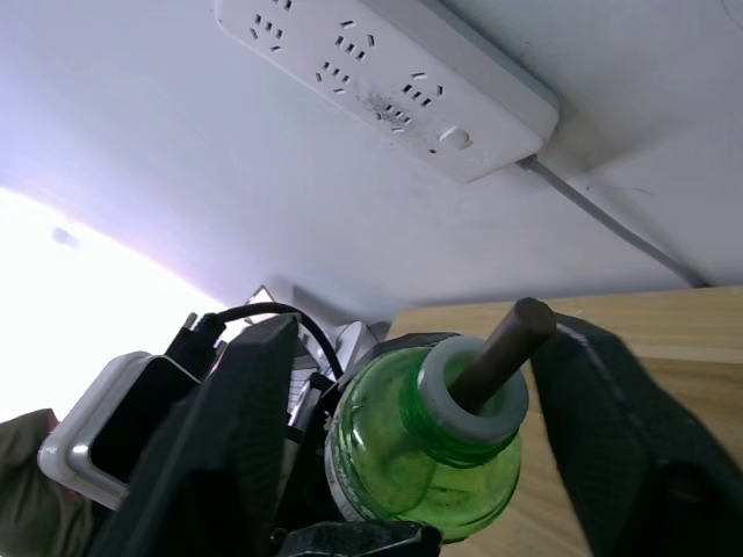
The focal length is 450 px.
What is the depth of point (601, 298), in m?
0.369
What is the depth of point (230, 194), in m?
0.652
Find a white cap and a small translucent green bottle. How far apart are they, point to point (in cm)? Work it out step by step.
White cap: at (502, 414), depth ~ 8.4 cm
Small translucent green bottle: at (409, 457), depth ~ 8.9 cm
Offset in the image plane ~ 2.0 cm
Depth offset = 8.9 - 8.4 = 0.5 cm
Distance = sqrt(offset in the image plane**2 + depth offset**2) = sqrt(2.0**2 + 0.5**2) = 2.1 cm
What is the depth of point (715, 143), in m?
0.234
